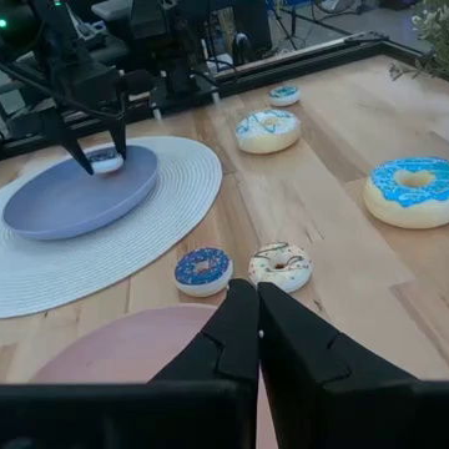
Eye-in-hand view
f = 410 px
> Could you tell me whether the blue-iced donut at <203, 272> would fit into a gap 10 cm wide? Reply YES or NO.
YES.
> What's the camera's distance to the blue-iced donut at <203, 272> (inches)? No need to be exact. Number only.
13
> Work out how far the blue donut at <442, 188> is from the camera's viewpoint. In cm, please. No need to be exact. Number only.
32
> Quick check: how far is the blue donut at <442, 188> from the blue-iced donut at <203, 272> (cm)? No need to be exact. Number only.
20
